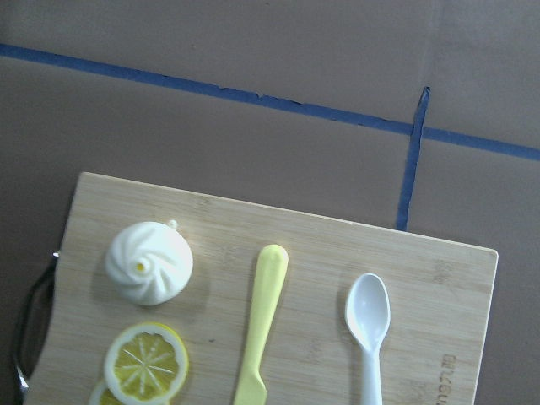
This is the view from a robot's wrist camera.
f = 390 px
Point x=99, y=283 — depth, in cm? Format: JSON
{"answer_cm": 29}

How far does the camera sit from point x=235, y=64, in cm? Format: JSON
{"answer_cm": 33}

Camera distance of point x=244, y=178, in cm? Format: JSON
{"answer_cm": 32}

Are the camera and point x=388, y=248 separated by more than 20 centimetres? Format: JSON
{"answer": true}

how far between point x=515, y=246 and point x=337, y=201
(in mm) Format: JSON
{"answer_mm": 155}

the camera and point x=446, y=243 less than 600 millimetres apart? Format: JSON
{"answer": true}

